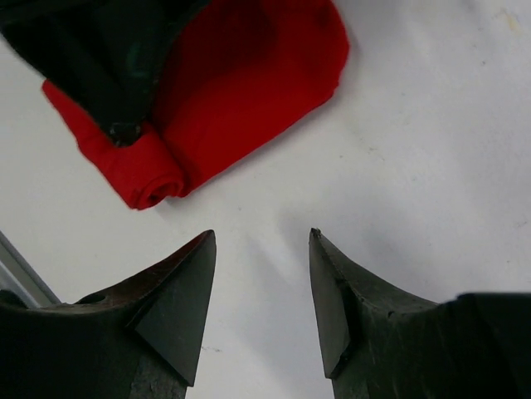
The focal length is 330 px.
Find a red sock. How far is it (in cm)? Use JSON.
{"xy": [253, 64], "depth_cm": 18.1}
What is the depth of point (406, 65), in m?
0.175
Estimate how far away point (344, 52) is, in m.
0.170
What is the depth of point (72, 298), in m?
0.244
